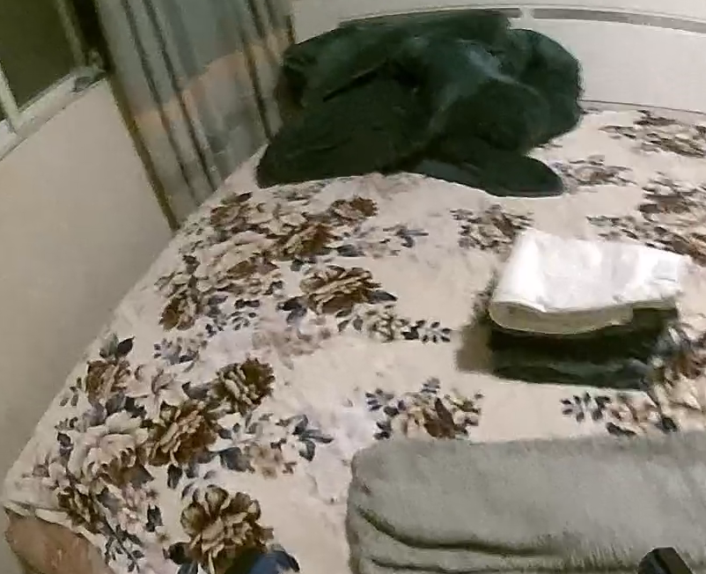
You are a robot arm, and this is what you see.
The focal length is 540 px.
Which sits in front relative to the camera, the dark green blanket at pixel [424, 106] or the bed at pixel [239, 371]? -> The bed is closer.
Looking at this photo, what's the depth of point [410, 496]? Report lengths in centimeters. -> It's roughly 71.7 centimeters from the lens.
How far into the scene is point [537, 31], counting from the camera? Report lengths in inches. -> It's 67.2 inches away.
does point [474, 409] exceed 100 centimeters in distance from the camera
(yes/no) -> No.
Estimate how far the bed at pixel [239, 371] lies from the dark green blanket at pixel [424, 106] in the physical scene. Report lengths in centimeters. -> I'd say 80.8 centimeters.
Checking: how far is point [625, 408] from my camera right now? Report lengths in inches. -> It's about 29.5 inches away.
